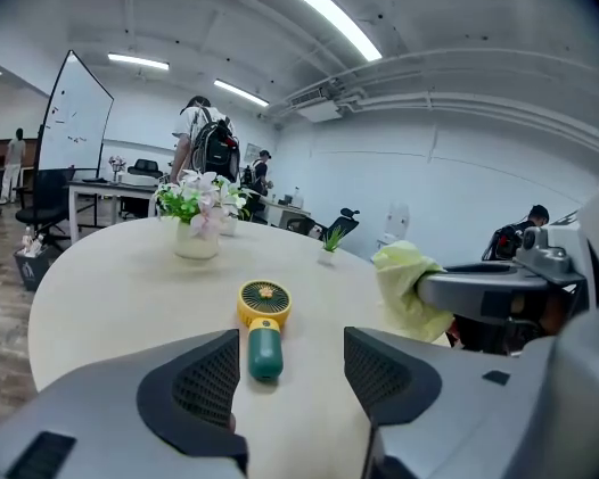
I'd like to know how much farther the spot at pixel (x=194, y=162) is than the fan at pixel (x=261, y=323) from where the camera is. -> 0.83 m
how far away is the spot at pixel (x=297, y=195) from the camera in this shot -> 4.14 m
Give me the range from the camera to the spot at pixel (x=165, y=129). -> 3.09 m
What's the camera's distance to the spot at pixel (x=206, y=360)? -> 0.06 m
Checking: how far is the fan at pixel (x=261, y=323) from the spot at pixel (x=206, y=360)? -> 0.15 m
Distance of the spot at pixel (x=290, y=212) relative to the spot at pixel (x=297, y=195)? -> 0.55 m
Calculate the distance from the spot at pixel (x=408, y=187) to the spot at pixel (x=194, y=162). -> 2.79 m
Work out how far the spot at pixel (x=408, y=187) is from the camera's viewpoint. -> 2.41 m
